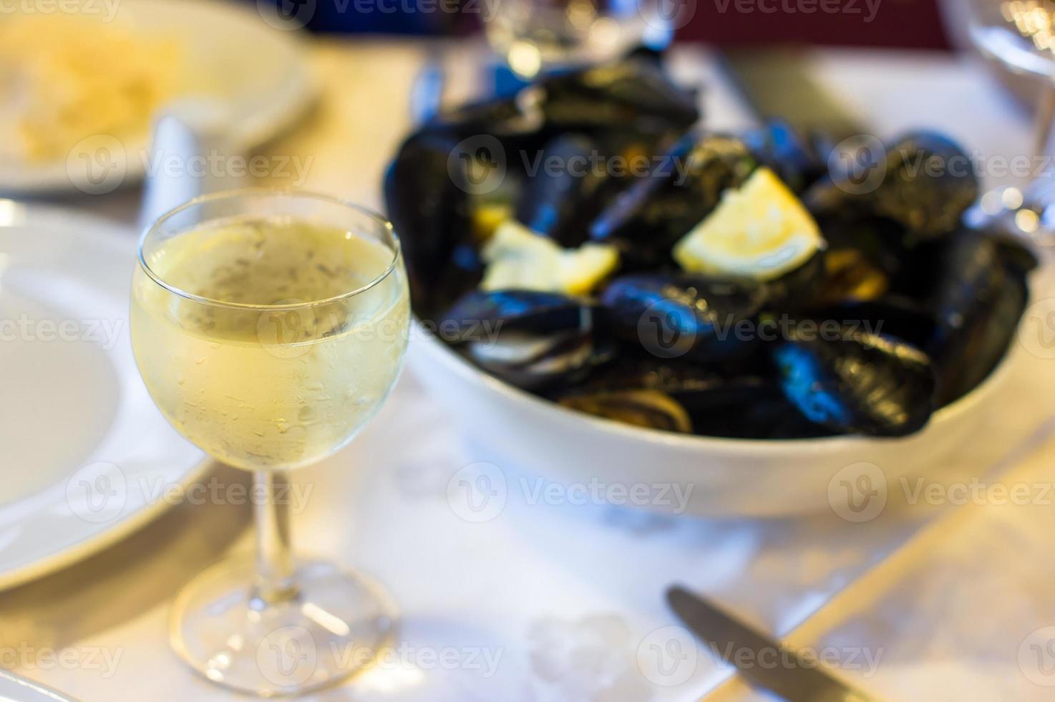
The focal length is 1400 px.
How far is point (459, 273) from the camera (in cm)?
52.8
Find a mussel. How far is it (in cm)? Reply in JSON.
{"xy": [690, 400], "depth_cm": 45.6}
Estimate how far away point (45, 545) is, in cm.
41.4
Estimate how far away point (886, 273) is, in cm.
51.5
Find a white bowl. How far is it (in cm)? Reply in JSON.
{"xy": [681, 456], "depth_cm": 43.6}
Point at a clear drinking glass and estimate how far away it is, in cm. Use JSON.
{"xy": [270, 410], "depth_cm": 38.1}
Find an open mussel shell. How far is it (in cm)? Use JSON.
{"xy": [580, 104], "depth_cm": 56.4}
